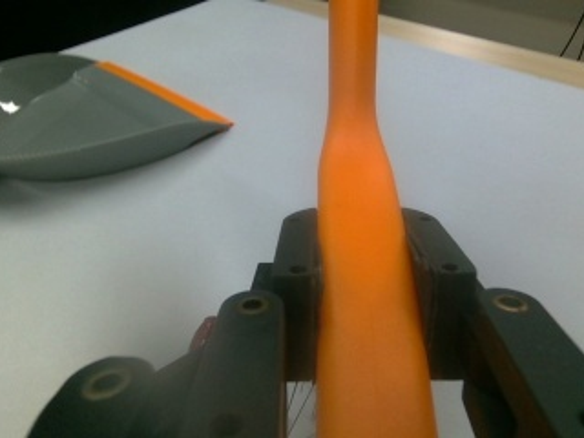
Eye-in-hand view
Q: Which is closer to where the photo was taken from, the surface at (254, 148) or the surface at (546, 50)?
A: surface at (254, 148)
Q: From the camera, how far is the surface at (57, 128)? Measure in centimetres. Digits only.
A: 29.9
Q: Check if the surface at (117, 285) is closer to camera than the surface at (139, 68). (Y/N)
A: Y
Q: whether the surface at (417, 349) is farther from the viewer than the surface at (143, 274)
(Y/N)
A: N
